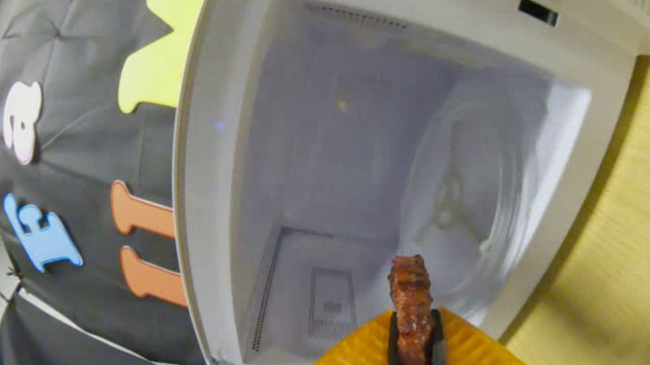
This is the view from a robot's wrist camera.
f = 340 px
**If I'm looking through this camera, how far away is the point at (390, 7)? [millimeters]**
123

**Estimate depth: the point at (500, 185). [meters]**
0.221

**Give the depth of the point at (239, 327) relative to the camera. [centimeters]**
20.9

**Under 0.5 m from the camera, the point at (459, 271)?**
yes

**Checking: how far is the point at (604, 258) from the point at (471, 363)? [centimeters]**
13.7

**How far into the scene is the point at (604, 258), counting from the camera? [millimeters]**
144

